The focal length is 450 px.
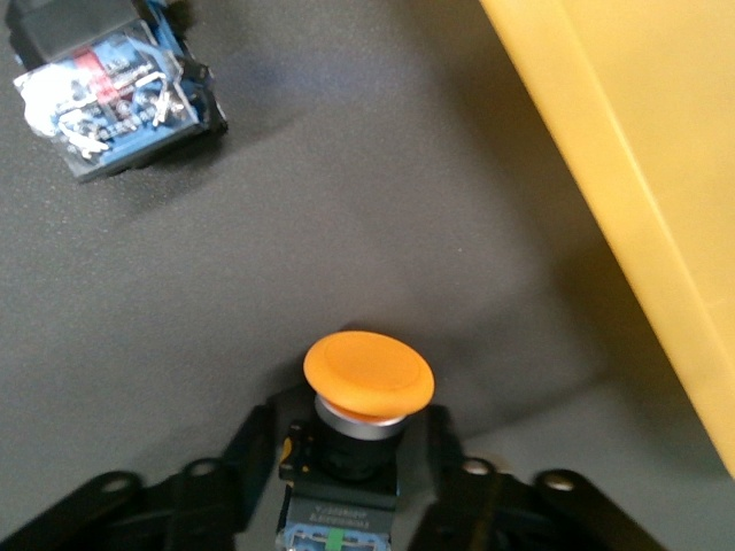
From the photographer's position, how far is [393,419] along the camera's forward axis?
0.412ft

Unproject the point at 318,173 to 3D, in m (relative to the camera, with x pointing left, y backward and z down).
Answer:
(0.016, -0.135, -0.031)

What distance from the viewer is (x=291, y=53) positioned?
125 mm

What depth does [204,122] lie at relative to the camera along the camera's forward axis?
10.9cm

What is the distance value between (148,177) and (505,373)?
133 millimetres

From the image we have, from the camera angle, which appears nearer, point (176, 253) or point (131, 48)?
point (131, 48)

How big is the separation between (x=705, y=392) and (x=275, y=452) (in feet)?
0.460

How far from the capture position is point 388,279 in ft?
0.476

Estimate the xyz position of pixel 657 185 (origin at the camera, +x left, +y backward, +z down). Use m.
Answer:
(-0.089, -0.137, -0.029)

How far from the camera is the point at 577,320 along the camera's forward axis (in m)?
0.152

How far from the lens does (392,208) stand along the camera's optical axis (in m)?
0.139

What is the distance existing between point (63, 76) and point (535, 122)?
122 mm

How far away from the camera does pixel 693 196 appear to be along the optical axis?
13.9cm

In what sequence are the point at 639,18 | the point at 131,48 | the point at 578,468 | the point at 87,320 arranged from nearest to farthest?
the point at 131,48
the point at 639,18
the point at 87,320
the point at 578,468

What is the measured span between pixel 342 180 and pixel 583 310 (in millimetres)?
92

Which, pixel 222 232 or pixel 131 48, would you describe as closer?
pixel 131 48

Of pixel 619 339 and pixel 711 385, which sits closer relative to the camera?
pixel 711 385

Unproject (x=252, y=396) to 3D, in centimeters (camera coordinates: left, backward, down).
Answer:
(4.1, -15.5, 4.2)

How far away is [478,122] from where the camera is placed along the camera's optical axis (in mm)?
132

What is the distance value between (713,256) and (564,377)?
62 mm

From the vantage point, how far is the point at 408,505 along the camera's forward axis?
172 mm

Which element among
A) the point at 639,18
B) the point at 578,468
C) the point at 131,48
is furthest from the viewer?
the point at 578,468

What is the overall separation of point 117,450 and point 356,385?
0.328ft
